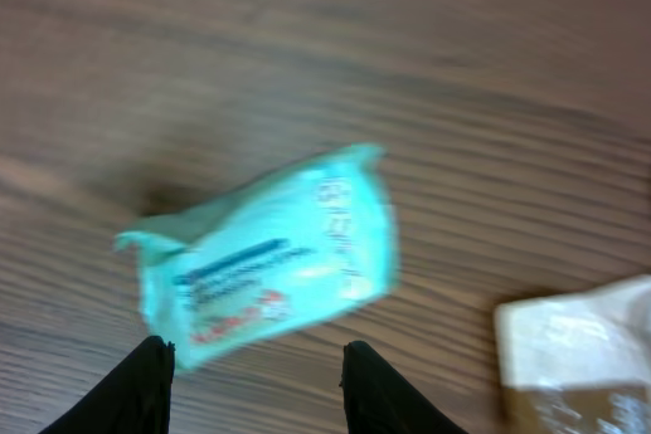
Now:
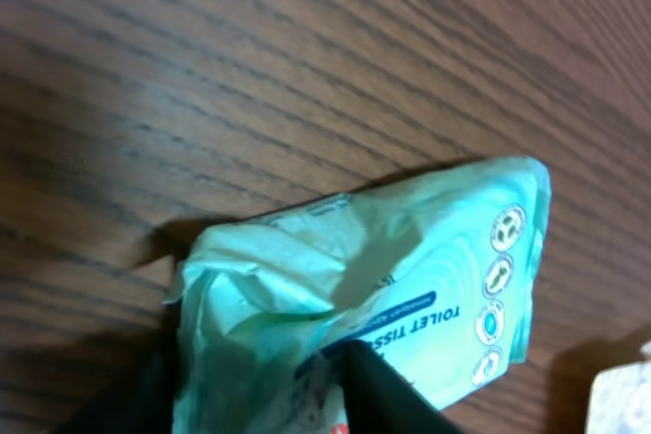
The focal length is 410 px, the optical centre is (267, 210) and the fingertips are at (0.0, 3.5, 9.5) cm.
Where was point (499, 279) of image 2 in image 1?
[336, 226]
